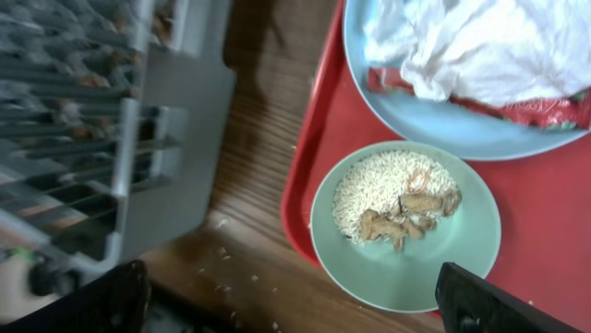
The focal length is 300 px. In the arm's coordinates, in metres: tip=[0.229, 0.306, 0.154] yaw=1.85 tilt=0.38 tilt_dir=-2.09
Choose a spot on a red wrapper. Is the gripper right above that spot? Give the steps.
Red wrapper: at (552, 114)
Where the gripper would land: (344, 181)
Error right in the image ~ 0.130 m
Error up in the image ~ 0.051 m
Image right, in the arm's axes = (cos(yaw), sin(yaw)) = (cos(1.85), sin(1.85)) = (-0.276, 0.961)
Image up, in the arm's axes = (-sin(yaw), cos(yaw)) = (-0.961, -0.276)
Move = error right * image right + error up * image up = 0.130 * (-0.276, 0.961) + 0.051 * (-0.961, -0.276) = (-0.085, 0.111) m
New position = tip + move = (0.229, 0.306) + (-0.085, 0.111) = (0.144, 0.417) m
Distance to move = sqrt((-0.085)**2 + 0.111**2) = 0.140 m
Lined up (within 0.02 m)? 0.140 >= 0.02, so no
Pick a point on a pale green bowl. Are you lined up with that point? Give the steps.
Pale green bowl: at (386, 277)
Where the gripper would land: (344, 181)
Error right in the image ~ 0.036 m
Error up in the image ~ -0.078 m
Image right, in the arm's axes = (cos(yaw), sin(yaw)) = (cos(1.85), sin(1.85)) = (-0.276, 0.961)
Image up, in the arm's axes = (-sin(yaw), cos(yaw)) = (-0.961, -0.276)
Move = error right * image right + error up * image up = 0.036 * (-0.276, 0.961) + (-0.078) * (-0.961, -0.276) = (0.065, 0.056) m
New position = tip + move = (0.229, 0.306) + (0.065, 0.056) = (0.294, 0.362) m
Distance to move = sqrt(0.065**2 + 0.056**2) = 0.086 m
Lined up (within 0.02 m)? 0.086 >= 0.02, so no
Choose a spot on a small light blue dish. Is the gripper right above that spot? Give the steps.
Small light blue dish: at (475, 135)
Where the gripper would land: (344, 181)
Error right in the image ~ 0.092 m
Error up in the image ~ 0.036 m
Image right, in the arm's axes = (cos(yaw), sin(yaw)) = (cos(1.85), sin(1.85)) = (-0.276, 0.961)
Image up, in the arm's axes = (-sin(yaw), cos(yaw)) = (-0.961, -0.276)
Move = error right * image right + error up * image up = 0.092 * (-0.276, 0.961) + 0.036 * (-0.961, -0.276) = (-0.060, 0.078) m
New position = tip + move = (0.229, 0.306) + (-0.060, 0.078) = (0.169, 0.384) m
Distance to move = sqrt((-0.060)**2 + 0.078**2) = 0.098 m
Lined up (within 0.02 m)? 0.098 >= 0.02, so no
